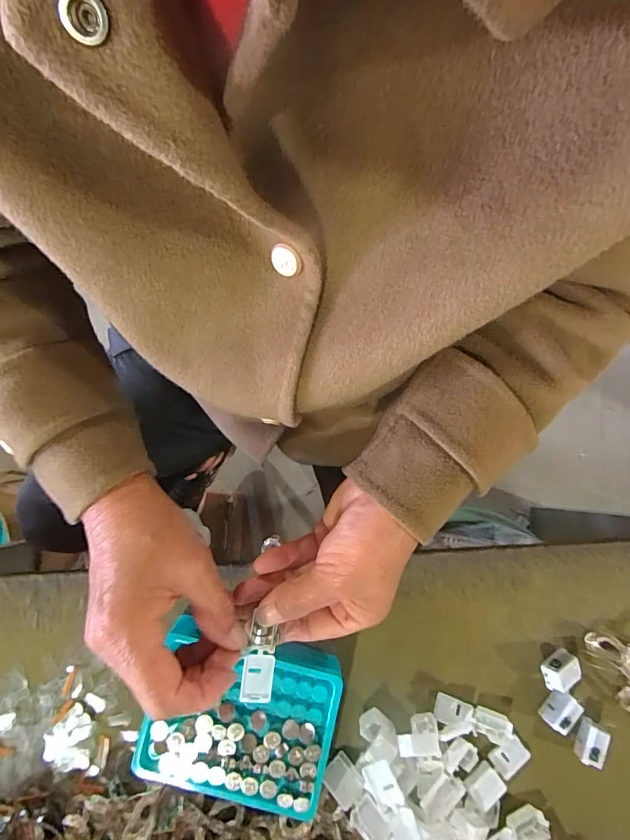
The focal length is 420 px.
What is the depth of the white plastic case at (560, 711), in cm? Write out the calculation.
Edge pixels: (544, 701), (577, 722)
Real size ≈ 2.9 cm
Size in pixels = √((577 - 544)² + (722 - 701)²) = 39 px
Distance from the camera = focal length · real size / size in pixels = 420 · 2.9 / 39 = 31.2 cm
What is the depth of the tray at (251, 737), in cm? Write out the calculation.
Edge pixels: (143, 718), (326, 766)
Real size ≈ 13.8 cm
Size in pixels = √((326 - 143)² + (766 - 718)²) = 189 px
Distance from the camera = focal length · real size / size in pixels = 420 · 13.8 / 189 = 30.7 cm
